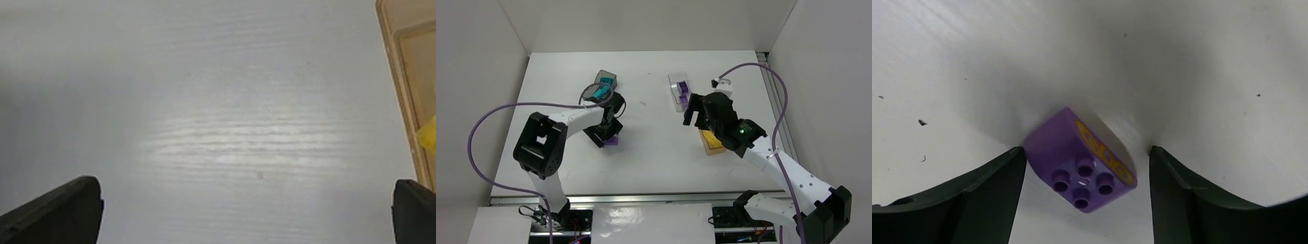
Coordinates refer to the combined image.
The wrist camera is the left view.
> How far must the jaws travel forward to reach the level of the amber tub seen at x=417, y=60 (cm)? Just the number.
15.7
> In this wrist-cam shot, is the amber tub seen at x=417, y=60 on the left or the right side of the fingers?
right
